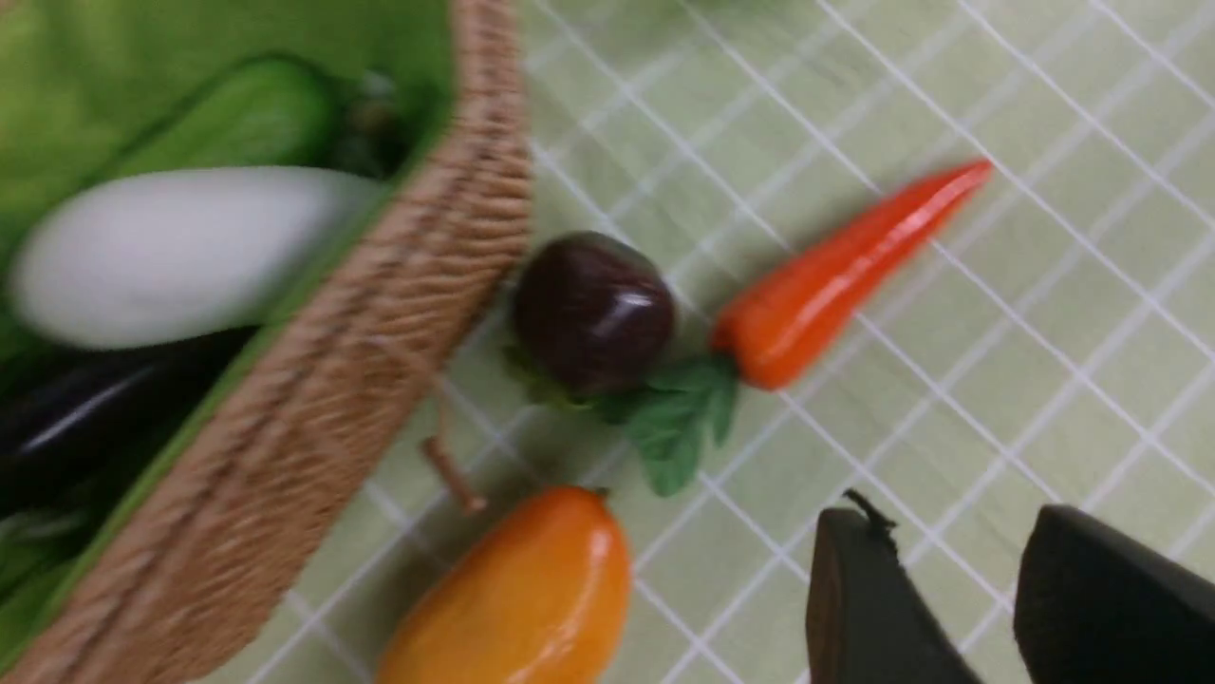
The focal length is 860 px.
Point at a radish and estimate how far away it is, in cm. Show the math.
Position in the image: (170, 252)
Opposite edges: (187, 168), (213, 330)
Apparent size = √((213 - 187)² + (330 - 168)²) = 164 px
Actual size ≈ 5.2 cm
Distance from the camera = focal length × actual size / apparent size = 860 × 5.2 / 164 = 27.3 cm
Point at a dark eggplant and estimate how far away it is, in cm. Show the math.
Position in the image: (84, 417)
Opposite edges: (85, 357), (138, 437)
Apparent size = √((138 - 85)² + (437 - 357)²) = 96 px
Actual size ≈ 3.3 cm
Distance from the camera = focal length × actual size / apparent size = 860 × 3.3 / 96 = 29.6 cm
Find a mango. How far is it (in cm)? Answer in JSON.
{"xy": [521, 598], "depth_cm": 28.7}
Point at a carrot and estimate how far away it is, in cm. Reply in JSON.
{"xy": [834, 275], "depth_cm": 34.5}
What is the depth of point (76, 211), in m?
0.266
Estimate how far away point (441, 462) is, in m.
0.330
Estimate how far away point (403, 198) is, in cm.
24.2
